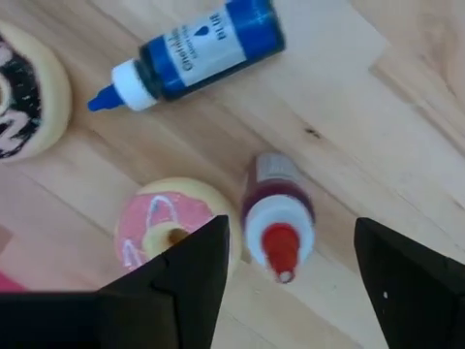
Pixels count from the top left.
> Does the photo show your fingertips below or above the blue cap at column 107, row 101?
below
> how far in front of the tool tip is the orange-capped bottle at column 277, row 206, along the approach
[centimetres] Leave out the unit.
1.7
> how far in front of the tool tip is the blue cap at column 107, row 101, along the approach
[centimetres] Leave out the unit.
8.9
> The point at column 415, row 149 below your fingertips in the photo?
no
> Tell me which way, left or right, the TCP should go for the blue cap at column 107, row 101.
left
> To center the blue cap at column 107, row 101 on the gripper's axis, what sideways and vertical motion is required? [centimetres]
left by 10.2, up by 3.2
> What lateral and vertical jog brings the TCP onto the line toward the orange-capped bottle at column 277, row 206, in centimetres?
left by 0.5, up by 0.0
